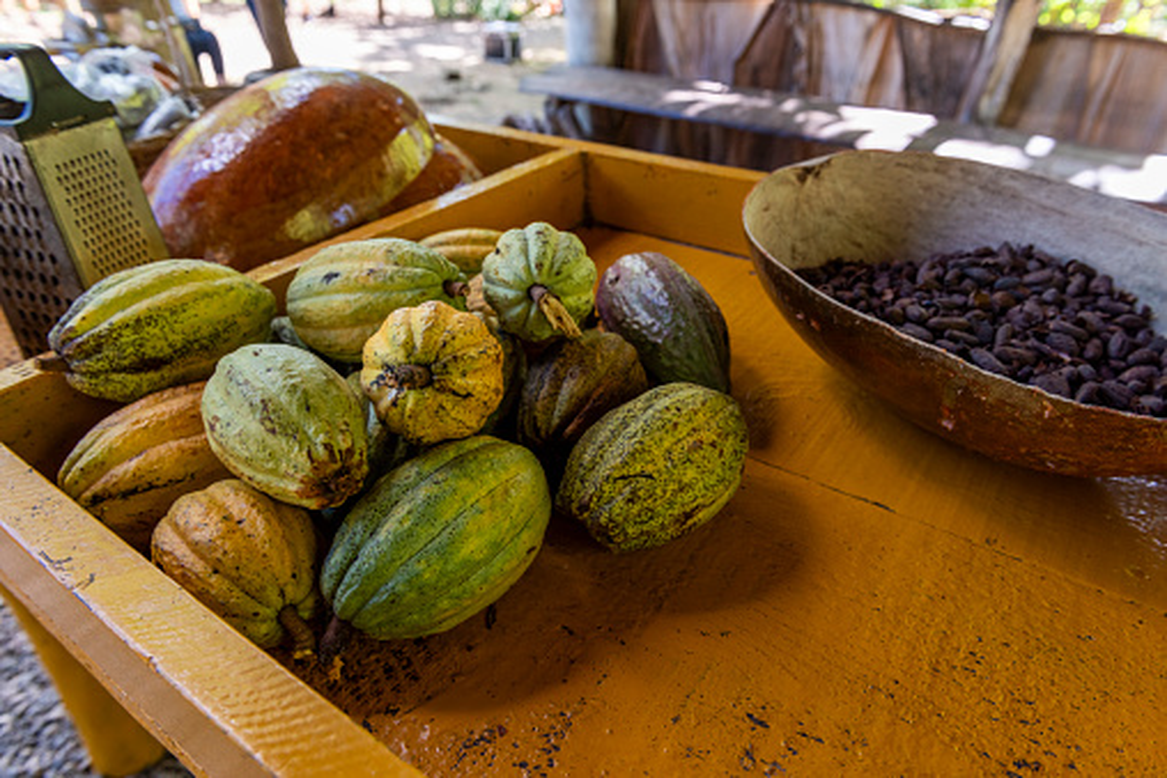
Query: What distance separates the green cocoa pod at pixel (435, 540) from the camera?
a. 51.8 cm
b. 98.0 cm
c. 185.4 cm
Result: a
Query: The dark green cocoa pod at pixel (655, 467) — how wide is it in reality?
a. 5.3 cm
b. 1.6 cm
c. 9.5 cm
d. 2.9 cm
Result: c
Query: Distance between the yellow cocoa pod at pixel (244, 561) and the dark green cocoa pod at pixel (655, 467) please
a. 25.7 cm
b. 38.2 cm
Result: a
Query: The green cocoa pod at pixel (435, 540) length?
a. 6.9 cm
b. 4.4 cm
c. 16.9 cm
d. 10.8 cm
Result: c
